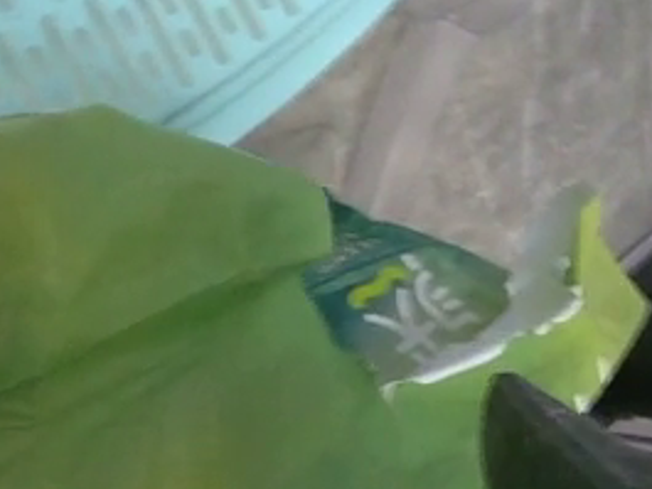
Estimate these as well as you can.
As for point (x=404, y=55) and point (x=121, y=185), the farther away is point (x=404, y=55).
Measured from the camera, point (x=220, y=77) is 26.1 centimeters away.
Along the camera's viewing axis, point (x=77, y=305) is 14.5 centimeters out.
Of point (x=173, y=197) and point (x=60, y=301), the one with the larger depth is point (x=173, y=197).
